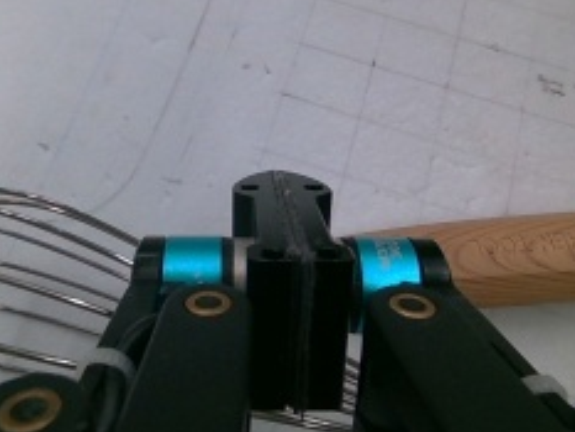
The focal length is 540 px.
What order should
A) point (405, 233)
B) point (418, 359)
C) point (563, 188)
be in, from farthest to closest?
point (563, 188), point (405, 233), point (418, 359)

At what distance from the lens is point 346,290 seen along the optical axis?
0.077m

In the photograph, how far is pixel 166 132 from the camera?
0.155 m

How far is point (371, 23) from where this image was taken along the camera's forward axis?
17.5 cm

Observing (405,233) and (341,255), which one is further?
(405,233)

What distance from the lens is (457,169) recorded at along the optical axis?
0.164 metres

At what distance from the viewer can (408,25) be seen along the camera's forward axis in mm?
177

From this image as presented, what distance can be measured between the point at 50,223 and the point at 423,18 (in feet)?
0.437

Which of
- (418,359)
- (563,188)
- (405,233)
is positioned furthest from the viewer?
(563,188)

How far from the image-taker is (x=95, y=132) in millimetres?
152

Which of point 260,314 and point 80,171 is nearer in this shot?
point 260,314

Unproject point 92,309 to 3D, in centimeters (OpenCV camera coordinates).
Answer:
(-5.1, 2.5, 13.6)

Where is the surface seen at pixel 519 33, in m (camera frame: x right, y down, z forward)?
(0.075, -0.060, 0.182)

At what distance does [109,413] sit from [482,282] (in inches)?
3.98

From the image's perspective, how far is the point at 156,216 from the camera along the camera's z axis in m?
0.147

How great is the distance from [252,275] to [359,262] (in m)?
0.017

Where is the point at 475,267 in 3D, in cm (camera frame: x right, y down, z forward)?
(4.4, 1.2, 13.5)

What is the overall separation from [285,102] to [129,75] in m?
0.048

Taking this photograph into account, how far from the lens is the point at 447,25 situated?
179mm

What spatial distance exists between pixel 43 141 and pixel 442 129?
0.119 metres

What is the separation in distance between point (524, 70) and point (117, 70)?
5.06 inches

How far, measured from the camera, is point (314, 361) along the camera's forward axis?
7.9cm

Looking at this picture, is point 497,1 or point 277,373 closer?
point 277,373
